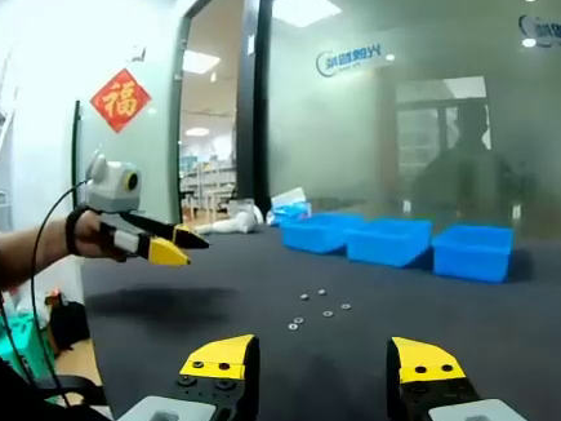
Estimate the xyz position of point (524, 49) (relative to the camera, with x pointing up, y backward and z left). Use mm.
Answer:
(390, -359, -548)

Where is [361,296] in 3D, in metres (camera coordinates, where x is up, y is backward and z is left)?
(-0.106, -0.313, -0.097)

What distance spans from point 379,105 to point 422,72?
156 millimetres

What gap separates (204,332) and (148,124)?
1.753 meters

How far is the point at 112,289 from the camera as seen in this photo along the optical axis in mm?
354

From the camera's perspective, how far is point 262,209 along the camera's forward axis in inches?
42.82

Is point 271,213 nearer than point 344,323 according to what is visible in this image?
No

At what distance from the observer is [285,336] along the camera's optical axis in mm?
241

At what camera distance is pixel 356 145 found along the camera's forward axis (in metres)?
0.761

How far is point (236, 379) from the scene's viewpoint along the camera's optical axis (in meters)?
0.071

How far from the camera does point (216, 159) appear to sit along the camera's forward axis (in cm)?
149.3

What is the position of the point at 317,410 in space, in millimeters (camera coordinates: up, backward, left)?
(-129, -141, -19)

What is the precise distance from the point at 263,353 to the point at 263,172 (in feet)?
2.975

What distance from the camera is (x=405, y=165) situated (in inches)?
25.84

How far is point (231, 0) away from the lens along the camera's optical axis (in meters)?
1.291

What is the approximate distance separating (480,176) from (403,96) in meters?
0.296

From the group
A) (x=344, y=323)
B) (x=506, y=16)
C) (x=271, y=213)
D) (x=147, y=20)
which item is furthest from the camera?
(x=147, y=20)

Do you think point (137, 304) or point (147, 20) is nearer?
point (137, 304)

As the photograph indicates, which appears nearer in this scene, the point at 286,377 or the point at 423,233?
the point at 286,377

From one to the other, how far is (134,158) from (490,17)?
190.9 cm

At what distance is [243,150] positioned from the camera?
1.076m

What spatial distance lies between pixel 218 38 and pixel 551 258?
5.919 feet

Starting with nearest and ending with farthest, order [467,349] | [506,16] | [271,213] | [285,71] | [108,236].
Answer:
[467,349]
[108,236]
[506,16]
[271,213]
[285,71]
